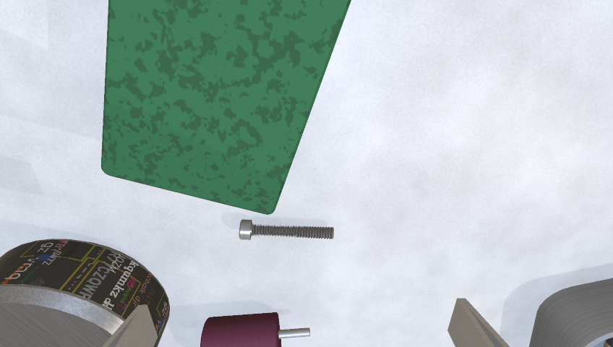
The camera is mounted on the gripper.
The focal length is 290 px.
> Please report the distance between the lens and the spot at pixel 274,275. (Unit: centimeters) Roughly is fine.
around 16 cm
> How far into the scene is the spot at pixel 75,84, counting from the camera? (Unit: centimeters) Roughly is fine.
around 11 cm
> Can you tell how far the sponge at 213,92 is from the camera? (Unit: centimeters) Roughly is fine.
around 9 cm
